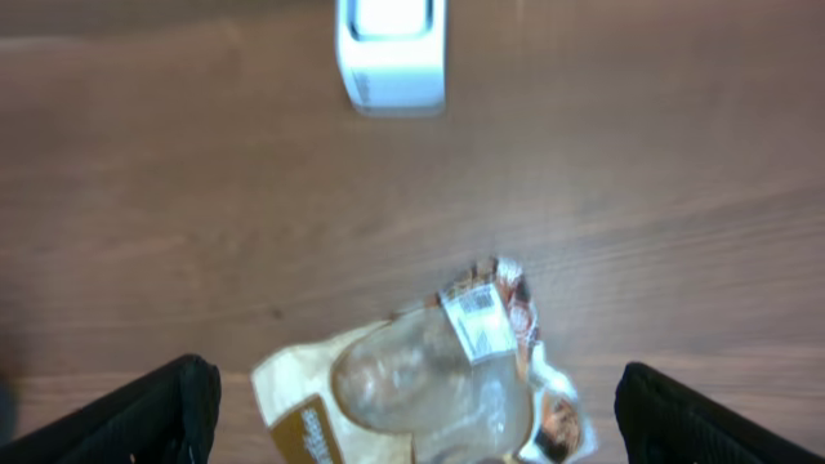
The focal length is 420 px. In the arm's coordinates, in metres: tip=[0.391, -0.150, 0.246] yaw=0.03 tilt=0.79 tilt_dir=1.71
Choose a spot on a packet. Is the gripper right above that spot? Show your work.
Packet: pixel (431, 388)
Going straight down, the gripper lands at: (442, 378)
Offset right in the picture ≈ -0.008 m
Offset up in the picture ≈ -0.007 m
Picture right, in the arm's axes = (cos(yaw), sin(yaw)) = (cos(0.03), sin(0.03)) = (1.000, 0.030)
Picture up, in the arm's axes = (-sin(yaw), cos(yaw)) = (-0.030, 1.000)
Move = offset right * picture right + offset up * picture up = -0.008 * (1.000, 0.030) + (-0.007) * (-0.030, 1.000) = (-0.008, -0.007) m
Goal = tip + move = (0.391, -0.150) + (-0.008, -0.007) = (0.383, -0.157) m
Distance to move = sqrt((-0.008)^2 + (-0.007)^2) = 0.011 m
Lined up (within 0.02 m)? 0.011 < 0.02, so yes
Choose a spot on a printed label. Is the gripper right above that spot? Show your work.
Printed label: pixel (477, 313)
Going straight down, the gripper lands at: (442, 378)
Offset right in the picture ≈ 0.024 m
Offset up in the picture ≈ 0.044 m
Picture right, in the arm's axes = (cos(yaw), sin(yaw)) = (cos(0.03), sin(0.03)) = (1.000, 0.030)
Picture up, in the arm's axes = (-sin(yaw), cos(yaw)) = (-0.030, 1.000)
Move = offset right * picture right + offset up * picture up = 0.024 * (1.000, 0.030) + 0.044 * (-0.030, 1.000) = (0.023, 0.045) m
Goal = tip + move = (0.391, -0.150) + (0.023, 0.045) = (0.414, -0.105) m
Distance to move = sqrt(0.023^2 + 0.045^2) = 0.051 m
Lined up (within 0.02 m)? 0.051 >= 0.02, so no
